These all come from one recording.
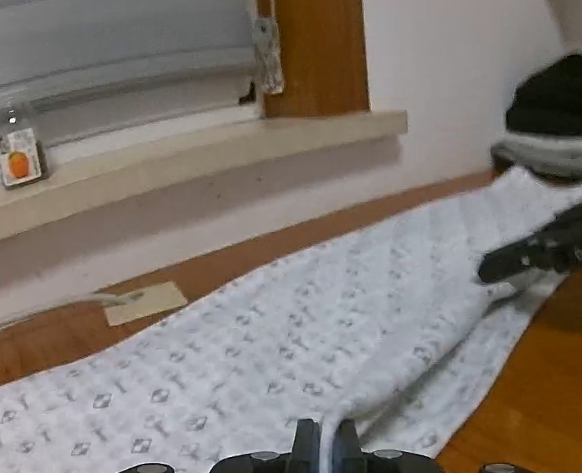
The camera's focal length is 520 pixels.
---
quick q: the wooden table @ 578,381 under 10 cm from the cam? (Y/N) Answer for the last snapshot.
N
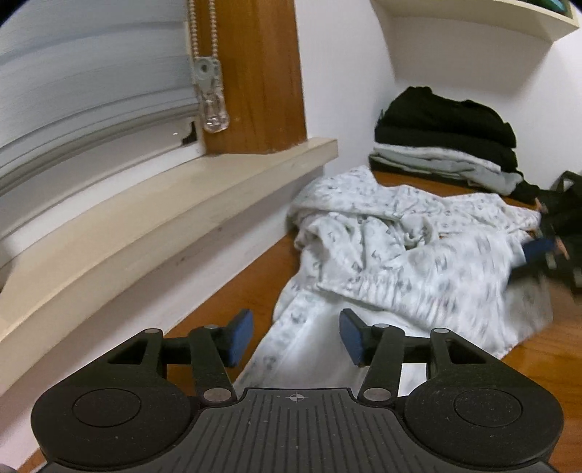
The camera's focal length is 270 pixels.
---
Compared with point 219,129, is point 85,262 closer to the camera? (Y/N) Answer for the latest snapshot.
Y
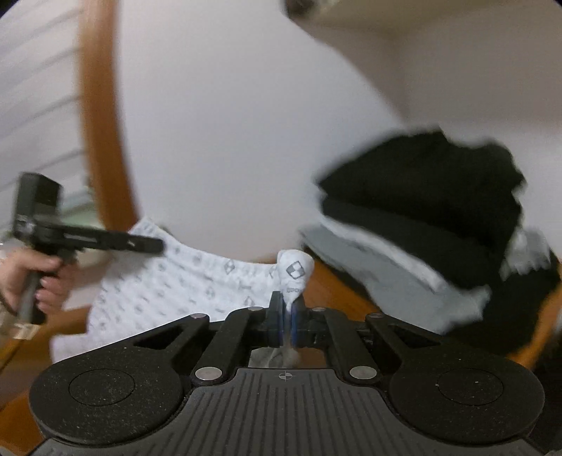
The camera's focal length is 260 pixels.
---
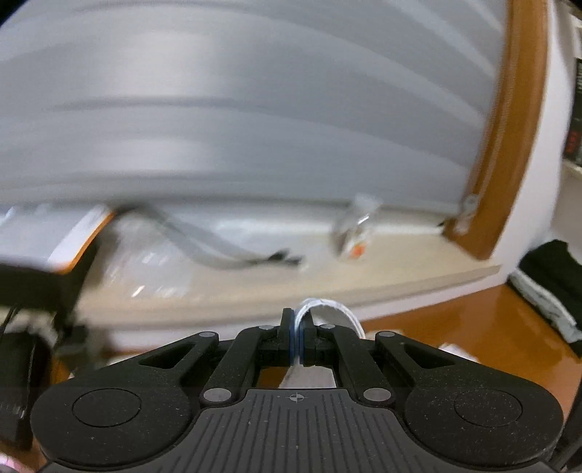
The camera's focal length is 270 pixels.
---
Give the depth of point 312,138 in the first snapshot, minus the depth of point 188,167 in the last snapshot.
24.9 cm
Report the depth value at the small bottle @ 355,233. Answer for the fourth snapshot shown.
36.1 cm
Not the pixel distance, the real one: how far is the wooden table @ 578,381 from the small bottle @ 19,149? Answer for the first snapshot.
45.5 cm
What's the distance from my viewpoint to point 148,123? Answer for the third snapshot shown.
36.7 cm
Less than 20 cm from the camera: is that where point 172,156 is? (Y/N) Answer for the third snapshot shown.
N
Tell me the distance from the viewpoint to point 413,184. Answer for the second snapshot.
50.7 cm
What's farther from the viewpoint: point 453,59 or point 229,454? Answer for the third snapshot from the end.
point 453,59
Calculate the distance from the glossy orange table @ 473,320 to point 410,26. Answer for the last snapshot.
57.3 cm
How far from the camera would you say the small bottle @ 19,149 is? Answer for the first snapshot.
40.4 cm
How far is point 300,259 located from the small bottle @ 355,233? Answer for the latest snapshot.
8.3 cm
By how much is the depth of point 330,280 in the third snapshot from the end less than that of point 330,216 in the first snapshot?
39.6 cm
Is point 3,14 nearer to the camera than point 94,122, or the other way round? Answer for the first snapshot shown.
point 3,14
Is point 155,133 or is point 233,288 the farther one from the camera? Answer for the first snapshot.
point 155,133
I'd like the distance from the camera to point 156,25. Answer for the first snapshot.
50.6 cm
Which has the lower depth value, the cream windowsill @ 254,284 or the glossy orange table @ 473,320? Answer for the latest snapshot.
the cream windowsill
